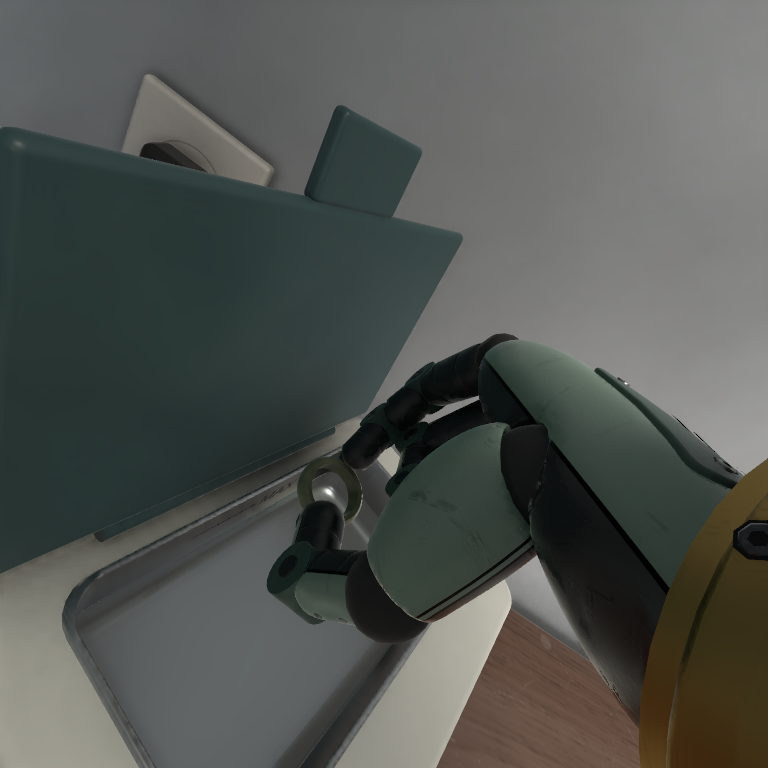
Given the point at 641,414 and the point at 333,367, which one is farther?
the point at 333,367

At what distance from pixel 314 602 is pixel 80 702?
0.245ft

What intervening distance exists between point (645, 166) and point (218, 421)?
0.238m

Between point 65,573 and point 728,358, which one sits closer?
point 65,573

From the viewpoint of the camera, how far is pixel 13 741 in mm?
107

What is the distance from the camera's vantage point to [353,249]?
0.497ft

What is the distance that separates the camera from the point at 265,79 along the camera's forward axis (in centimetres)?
24.7

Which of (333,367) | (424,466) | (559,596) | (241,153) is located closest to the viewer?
(559,596)

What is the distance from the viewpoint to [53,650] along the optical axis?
0.400 ft

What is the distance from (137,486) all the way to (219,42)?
237mm

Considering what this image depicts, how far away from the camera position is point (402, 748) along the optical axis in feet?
0.515

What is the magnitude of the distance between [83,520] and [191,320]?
0.069 metres

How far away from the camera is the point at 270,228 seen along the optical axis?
0.117m

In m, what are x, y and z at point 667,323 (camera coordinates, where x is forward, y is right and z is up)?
(0.265, 0.165, 0.035)

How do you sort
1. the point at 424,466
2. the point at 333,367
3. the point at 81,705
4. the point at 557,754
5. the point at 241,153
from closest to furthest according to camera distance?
1. the point at 424,466
2. the point at 81,705
3. the point at 333,367
4. the point at 241,153
5. the point at 557,754

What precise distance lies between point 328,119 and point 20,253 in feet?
0.706

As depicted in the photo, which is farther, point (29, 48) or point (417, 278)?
point (29, 48)

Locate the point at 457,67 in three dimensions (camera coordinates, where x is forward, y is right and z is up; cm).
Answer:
(22.8, 3.7, 15.8)

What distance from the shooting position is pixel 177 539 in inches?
6.43

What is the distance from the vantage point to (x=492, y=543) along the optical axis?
0.075 meters

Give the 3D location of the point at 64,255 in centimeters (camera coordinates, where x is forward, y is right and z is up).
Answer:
(8.2, -5.8, 2.3)

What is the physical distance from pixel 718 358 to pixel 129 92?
1.240 ft

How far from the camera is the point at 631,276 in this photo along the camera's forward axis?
0.257 metres
